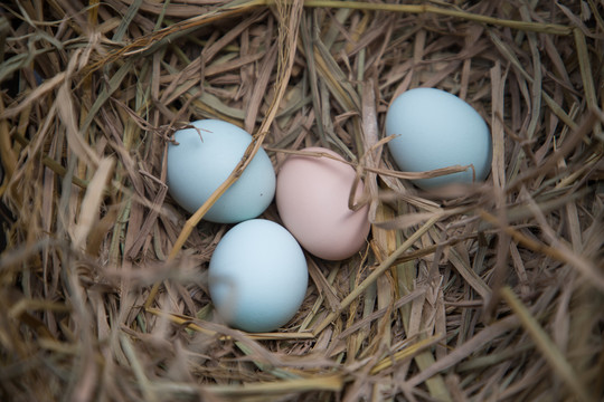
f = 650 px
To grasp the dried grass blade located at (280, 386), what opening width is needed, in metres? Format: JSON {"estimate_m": 0.005}
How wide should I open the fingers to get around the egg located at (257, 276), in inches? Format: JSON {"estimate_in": 1.7}
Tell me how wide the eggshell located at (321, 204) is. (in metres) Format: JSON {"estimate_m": 0.041}
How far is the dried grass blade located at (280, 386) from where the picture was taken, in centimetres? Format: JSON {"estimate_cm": 24.5}
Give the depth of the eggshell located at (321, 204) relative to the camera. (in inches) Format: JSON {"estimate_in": 11.9}
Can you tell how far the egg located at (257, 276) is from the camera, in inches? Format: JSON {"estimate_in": 11.3}
